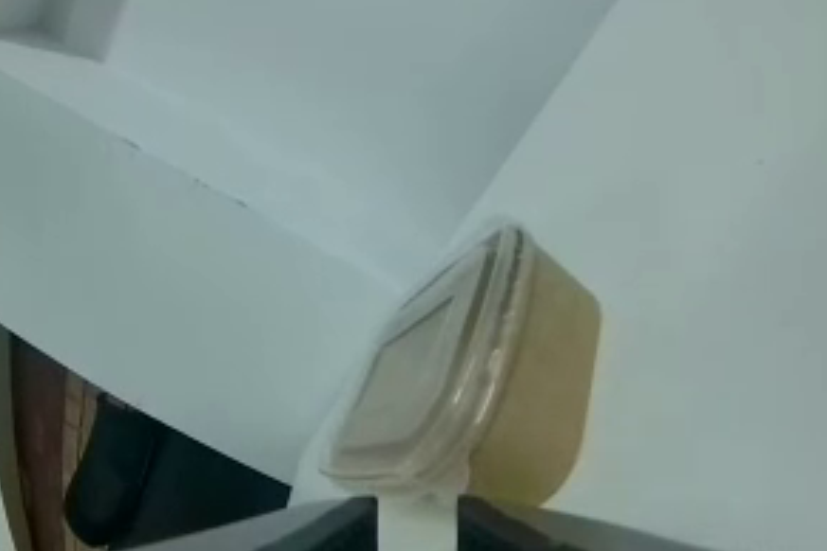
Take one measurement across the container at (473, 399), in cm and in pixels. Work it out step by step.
Actual span ≈ 9.3 cm
Edges: (434, 489), (545, 253)
Span in pixels = √((545 − 434)² + (489 − 253)²) = 261 px
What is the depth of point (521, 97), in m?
0.545
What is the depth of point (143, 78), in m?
0.541
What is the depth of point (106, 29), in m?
0.507
